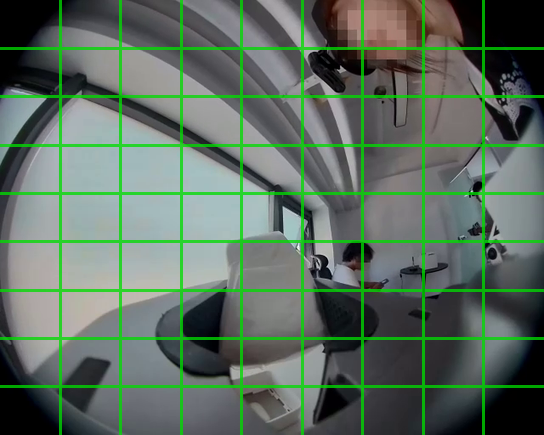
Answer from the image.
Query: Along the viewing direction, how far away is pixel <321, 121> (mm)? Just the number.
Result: 757
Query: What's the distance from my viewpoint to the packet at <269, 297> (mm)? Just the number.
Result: 84
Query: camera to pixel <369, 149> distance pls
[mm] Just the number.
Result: 2306
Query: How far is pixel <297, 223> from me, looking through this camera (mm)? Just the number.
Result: 1787
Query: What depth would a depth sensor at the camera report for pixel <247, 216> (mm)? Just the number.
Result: 959
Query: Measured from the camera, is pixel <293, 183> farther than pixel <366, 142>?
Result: no
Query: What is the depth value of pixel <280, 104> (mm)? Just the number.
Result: 660
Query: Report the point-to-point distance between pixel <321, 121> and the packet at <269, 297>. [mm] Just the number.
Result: 1077
